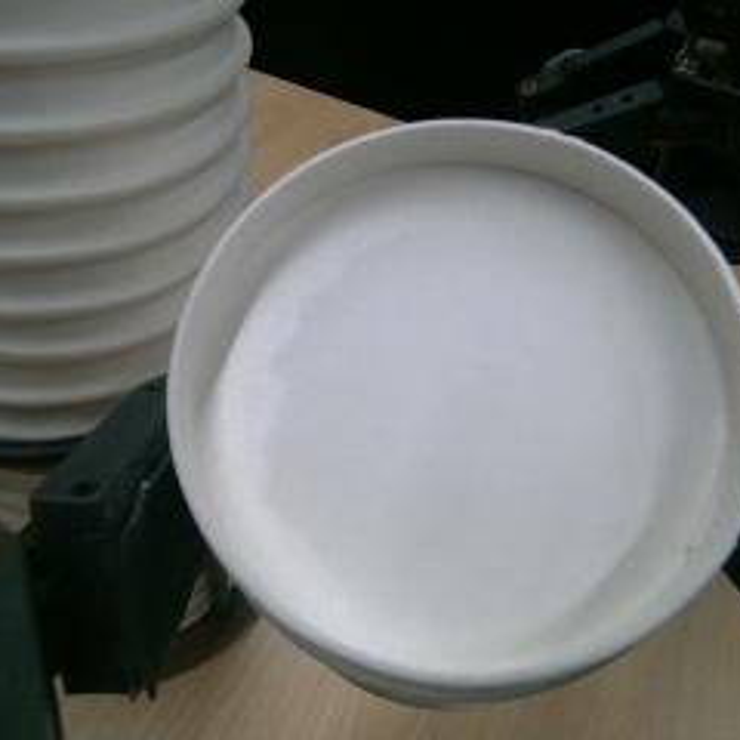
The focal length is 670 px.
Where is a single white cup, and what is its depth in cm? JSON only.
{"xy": [467, 402], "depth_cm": 8.1}
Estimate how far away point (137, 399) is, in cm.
8.8
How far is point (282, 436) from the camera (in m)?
0.081
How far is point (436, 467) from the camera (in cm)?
7.9
